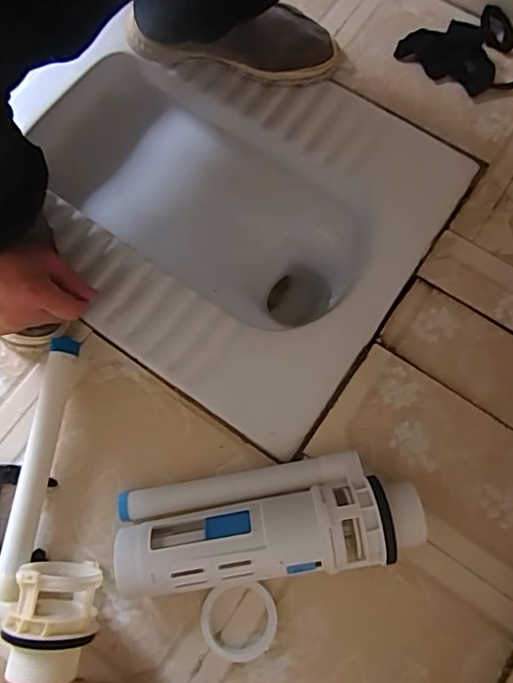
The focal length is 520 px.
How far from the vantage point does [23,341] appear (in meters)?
0.563

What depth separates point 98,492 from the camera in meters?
0.535

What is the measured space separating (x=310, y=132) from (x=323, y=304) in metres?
0.236

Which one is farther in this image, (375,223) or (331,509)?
(375,223)

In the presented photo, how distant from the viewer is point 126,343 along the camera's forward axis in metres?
0.581

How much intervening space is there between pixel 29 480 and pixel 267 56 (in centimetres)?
57.0

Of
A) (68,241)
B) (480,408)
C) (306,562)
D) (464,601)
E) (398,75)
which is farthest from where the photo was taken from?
(398,75)

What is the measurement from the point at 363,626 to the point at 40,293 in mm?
450

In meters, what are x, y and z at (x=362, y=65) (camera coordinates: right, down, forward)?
(0.140, -0.366, 0.684)

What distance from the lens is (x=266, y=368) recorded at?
57.2 cm

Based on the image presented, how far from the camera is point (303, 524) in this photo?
0.462 metres

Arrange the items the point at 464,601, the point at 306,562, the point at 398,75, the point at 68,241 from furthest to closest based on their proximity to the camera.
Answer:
the point at 398,75
the point at 68,241
the point at 464,601
the point at 306,562

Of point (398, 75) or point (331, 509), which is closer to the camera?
point (331, 509)

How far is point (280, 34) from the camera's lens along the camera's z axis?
64.1cm

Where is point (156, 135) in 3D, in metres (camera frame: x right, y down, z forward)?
(-0.146, -0.300, 0.750)

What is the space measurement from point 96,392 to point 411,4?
0.668 m

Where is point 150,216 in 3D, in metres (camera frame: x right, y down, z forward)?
(-0.158, -0.187, 0.772)

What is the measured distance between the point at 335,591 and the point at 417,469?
14.7cm

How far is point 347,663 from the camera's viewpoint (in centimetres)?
49.0

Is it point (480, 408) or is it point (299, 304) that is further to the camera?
point (299, 304)

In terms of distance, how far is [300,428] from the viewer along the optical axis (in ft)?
1.829

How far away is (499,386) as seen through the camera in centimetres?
56.4

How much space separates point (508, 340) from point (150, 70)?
583 mm
